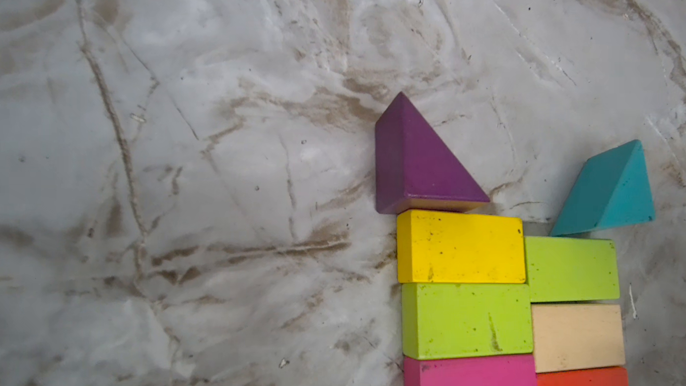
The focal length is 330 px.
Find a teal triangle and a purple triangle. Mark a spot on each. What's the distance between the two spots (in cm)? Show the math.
Teal triangle: at (610, 192), depth ≈ 16.5 cm
Purple triangle: at (421, 160), depth ≈ 13.1 cm
Difference in the image plane ≈ 10.1 cm
Depth difference = 16.5 − 13.1 = 3.4 cm
Total distance = √(difference in the image plane² + depth difference²) = √(10.1² + 3.4²) = 10.7 cm
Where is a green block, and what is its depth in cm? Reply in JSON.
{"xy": [571, 268], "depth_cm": 16.7}
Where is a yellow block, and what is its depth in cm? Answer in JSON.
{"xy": [461, 246], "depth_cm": 14.9}
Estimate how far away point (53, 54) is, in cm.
12.4
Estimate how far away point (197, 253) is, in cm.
13.0
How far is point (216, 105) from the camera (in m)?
0.139
